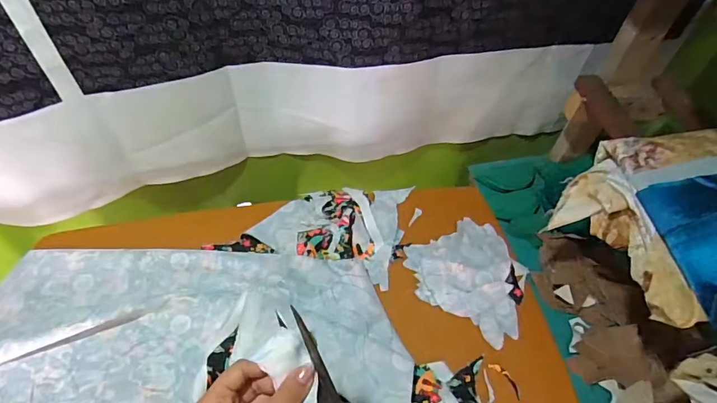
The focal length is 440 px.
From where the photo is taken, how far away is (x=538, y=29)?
0.79m

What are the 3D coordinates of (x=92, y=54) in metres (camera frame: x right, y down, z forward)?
(-0.378, -0.209, 0.627)

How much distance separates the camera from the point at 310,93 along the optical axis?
816 mm

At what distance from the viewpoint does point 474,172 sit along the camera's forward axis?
37.95 inches

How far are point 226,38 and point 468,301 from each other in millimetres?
550

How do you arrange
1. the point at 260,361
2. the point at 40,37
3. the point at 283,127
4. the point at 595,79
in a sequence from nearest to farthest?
1. the point at 260,361
2. the point at 40,37
3. the point at 595,79
4. the point at 283,127

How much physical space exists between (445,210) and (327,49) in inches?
13.33

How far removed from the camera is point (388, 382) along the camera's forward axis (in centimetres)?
55.1

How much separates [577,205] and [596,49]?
14.17 inches

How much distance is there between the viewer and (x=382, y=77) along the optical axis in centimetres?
78.0

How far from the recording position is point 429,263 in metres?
0.69

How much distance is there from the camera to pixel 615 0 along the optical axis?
2.437ft

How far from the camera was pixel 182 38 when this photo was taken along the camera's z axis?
2.181 ft

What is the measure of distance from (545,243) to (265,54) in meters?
0.60

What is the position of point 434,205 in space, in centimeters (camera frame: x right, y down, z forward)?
(13.5, 0.6, 77.9)

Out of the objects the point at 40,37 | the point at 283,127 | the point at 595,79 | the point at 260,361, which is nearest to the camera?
the point at 260,361

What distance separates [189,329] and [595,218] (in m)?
0.59

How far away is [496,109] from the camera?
94.2 cm

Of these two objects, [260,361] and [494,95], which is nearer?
[260,361]

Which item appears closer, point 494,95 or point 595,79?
point 595,79

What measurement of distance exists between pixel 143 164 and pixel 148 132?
0.07 meters

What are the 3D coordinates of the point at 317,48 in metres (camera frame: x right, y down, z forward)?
(-0.067, -0.250, 0.724)

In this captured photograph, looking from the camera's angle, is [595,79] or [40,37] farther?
[595,79]
